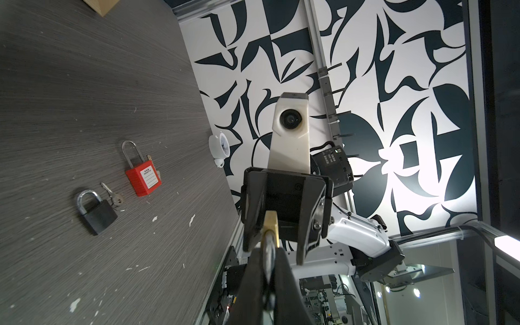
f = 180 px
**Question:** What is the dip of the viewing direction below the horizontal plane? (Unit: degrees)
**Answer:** 10

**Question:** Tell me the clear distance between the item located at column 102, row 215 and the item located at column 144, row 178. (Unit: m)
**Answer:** 0.054

